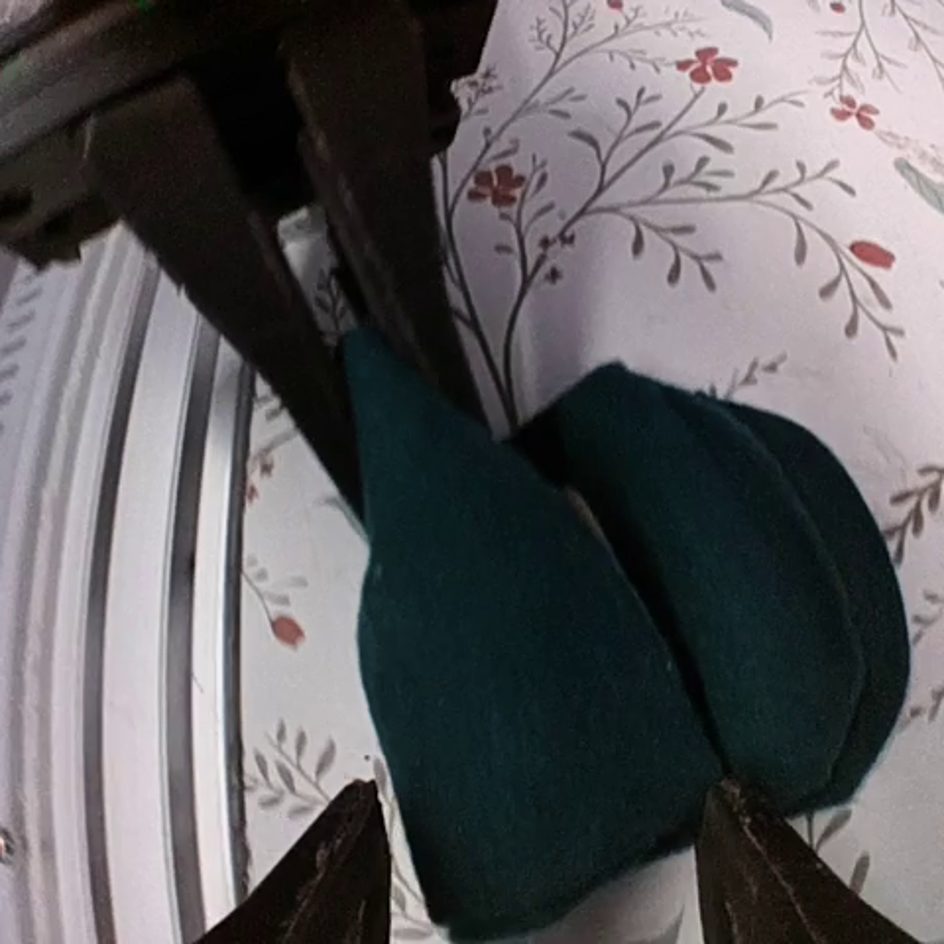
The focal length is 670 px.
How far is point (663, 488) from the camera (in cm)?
10.7
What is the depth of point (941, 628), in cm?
10.8
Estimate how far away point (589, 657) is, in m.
0.087
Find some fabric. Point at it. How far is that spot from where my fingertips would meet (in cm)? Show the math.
Where the fingertips would meet: pixel (545, 809), depth ≈ 9.3 cm
Fabric: pixel (547, 752), depth ≈ 8.1 cm
Ahead = object depth − fingertip depth = 8.1 − 9.3 = -1.2 cm
Right of the fingertips ≈ 0.0 cm
Down from the fingertips ≈ -1.5 cm
Total distance = √(ahead² + right² + down²) = √((-1.2)² + 0.0² + (-1.5)²) = 1.9 cm
